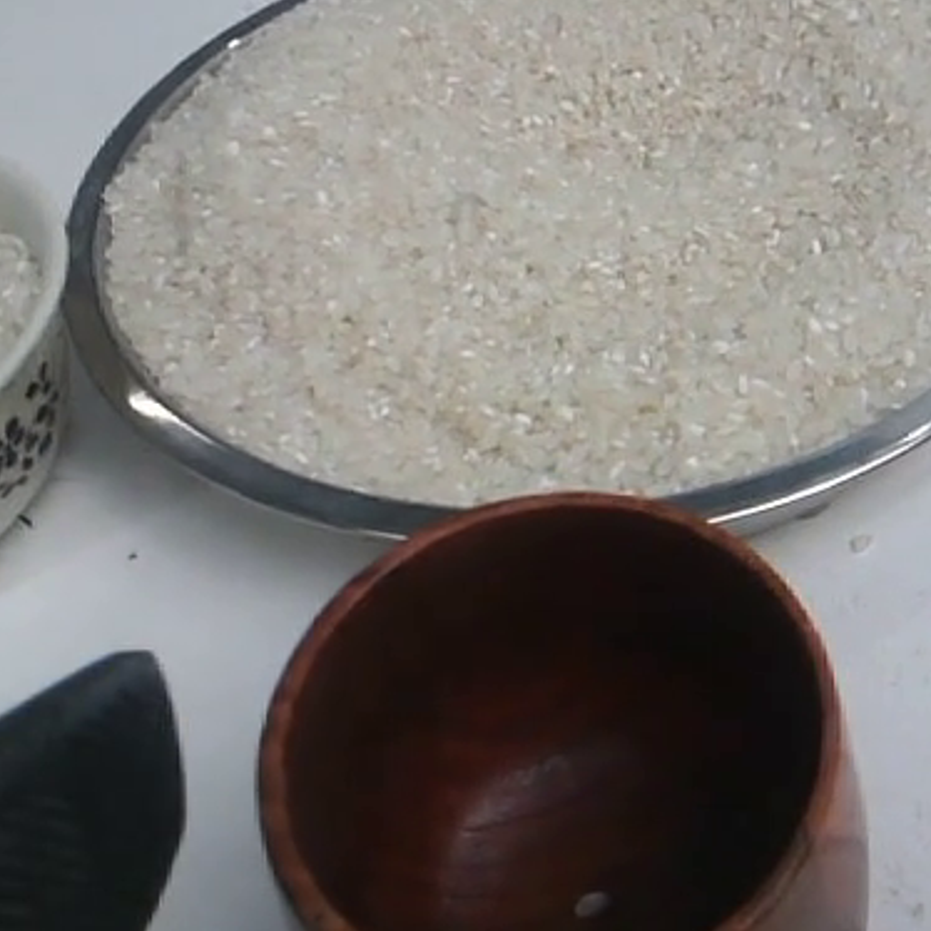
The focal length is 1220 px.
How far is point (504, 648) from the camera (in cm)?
17.7
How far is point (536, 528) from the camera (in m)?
0.162
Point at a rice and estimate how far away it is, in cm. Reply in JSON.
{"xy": [628, 207], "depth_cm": 28.3}
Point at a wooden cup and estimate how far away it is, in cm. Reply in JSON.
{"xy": [563, 817], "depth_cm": 18.7}
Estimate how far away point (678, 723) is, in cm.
18.2
